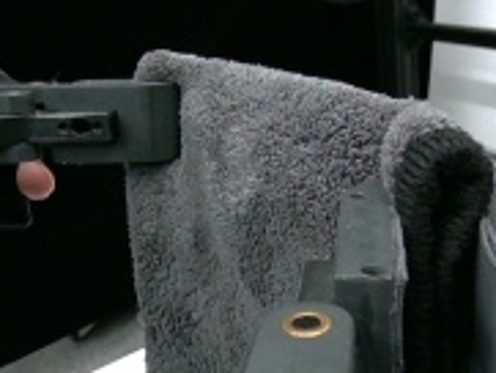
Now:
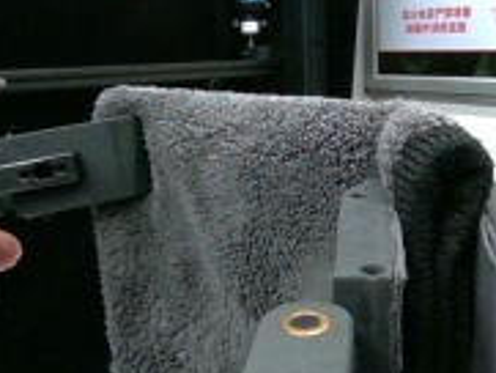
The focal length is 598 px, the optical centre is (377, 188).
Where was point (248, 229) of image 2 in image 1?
moved
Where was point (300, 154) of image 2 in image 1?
moved
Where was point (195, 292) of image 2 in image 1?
moved
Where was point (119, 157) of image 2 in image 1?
moved
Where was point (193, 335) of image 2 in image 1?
moved
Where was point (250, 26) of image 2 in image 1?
out of view
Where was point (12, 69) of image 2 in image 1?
out of view
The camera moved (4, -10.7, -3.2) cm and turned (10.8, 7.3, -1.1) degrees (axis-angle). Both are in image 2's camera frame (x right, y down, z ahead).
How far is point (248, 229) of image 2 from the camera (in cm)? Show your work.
Match in image 1: it moved, so can't triangulate
Depth ≈ 14.3 cm
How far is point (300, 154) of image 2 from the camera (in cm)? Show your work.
Match in image 1: it moved, so can't triangulate
Depth ≈ 12.7 cm
